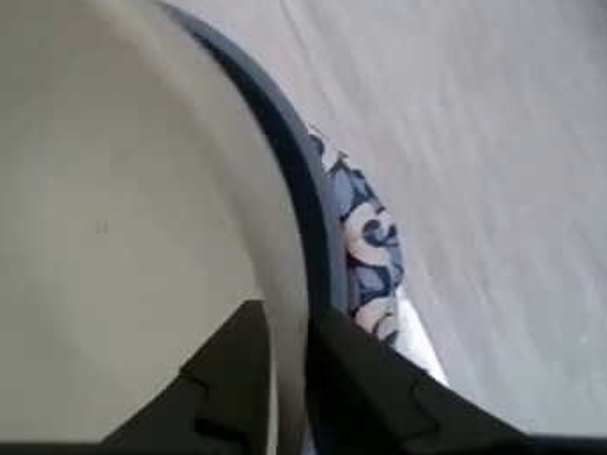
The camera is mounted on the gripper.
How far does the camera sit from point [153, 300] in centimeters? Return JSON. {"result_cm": 13.6}
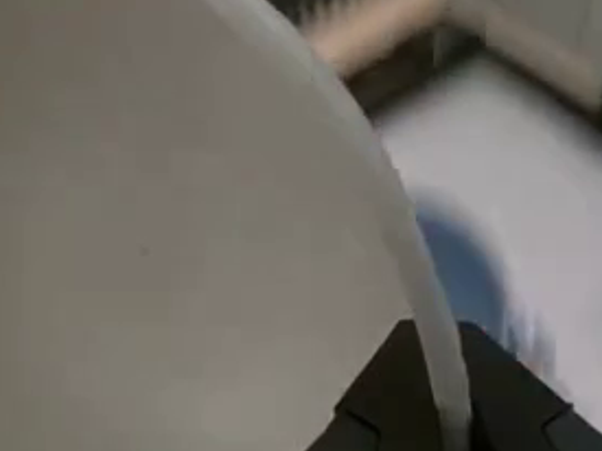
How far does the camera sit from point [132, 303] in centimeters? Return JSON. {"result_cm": 13.1}
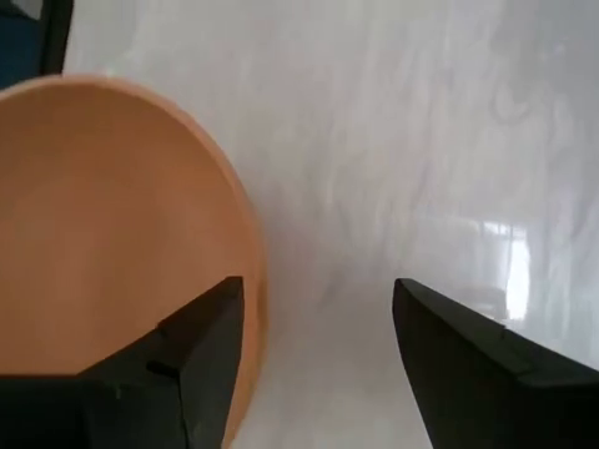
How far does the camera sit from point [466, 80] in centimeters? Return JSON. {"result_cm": 18.1}
